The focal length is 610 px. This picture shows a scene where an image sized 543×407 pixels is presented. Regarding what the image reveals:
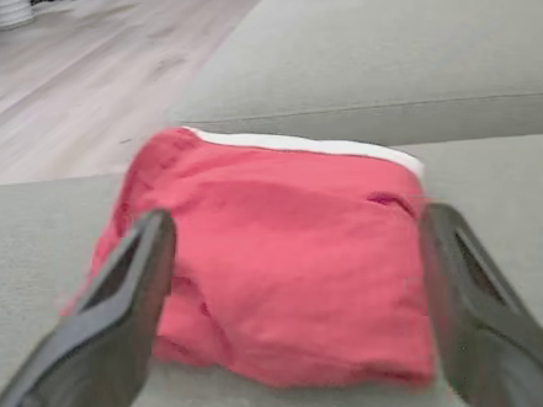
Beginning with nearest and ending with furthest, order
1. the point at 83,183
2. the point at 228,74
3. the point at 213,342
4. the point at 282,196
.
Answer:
1. the point at 213,342
2. the point at 282,196
3. the point at 83,183
4. the point at 228,74

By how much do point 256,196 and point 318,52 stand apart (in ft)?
1.510

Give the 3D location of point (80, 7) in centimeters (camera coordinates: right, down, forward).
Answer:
(-110.0, -113.1, 348.9)

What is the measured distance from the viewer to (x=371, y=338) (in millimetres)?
222

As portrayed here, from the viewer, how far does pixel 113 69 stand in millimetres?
2182

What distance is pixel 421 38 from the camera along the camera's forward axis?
678 millimetres

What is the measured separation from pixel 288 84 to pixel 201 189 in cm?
38.7

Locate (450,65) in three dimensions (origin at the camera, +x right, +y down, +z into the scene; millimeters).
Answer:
(185, -143, 620)

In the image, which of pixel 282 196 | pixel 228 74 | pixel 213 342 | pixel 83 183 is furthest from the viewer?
pixel 228 74

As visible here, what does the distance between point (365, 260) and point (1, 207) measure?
0.313 metres

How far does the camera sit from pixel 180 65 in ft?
6.757

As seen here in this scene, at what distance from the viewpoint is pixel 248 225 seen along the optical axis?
275 mm

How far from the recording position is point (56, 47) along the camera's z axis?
2691 mm

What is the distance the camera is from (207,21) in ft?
8.581

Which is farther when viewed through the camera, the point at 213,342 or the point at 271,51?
the point at 271,51

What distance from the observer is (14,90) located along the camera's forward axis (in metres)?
2.177

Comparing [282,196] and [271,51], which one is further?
[271,51]

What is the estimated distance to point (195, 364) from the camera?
0.251 metres

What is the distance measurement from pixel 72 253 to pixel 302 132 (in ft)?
1.092

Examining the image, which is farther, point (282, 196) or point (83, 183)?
point (83, 183)

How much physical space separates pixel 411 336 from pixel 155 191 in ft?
0.514

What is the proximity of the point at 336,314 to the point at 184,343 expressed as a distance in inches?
2.44

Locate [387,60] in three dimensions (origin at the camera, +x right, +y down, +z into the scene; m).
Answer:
(0.126, -0.156, 0.652)
